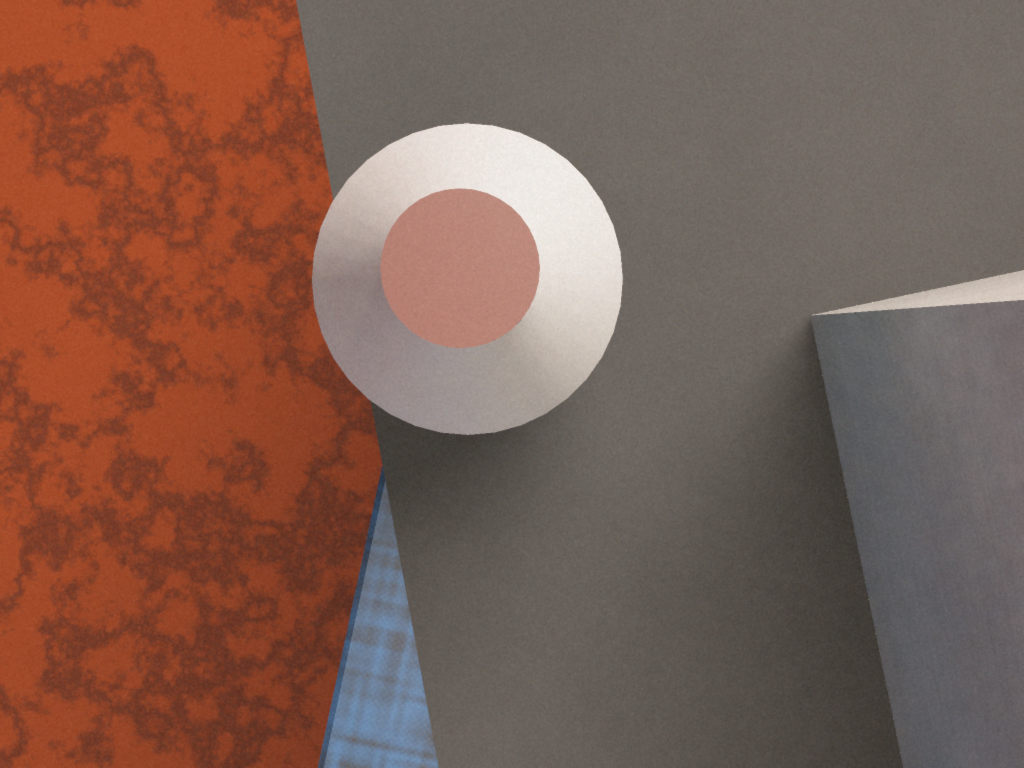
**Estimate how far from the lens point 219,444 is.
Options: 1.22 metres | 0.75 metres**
1.22 metres

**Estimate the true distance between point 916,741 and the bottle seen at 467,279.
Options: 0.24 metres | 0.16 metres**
0.24 metres

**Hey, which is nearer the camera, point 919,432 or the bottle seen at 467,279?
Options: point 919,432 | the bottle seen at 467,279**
the bottle seen at 467,279

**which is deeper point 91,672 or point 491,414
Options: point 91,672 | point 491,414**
point 91,672

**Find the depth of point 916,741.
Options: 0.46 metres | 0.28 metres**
0.46 metres

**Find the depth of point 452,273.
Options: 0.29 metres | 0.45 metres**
0.29 metres

